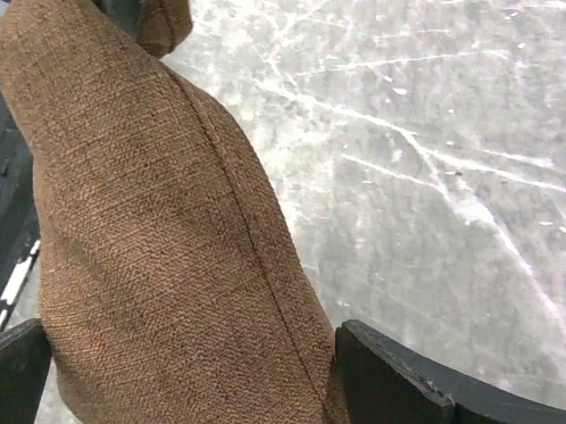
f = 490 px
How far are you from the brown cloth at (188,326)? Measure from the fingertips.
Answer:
20 mm
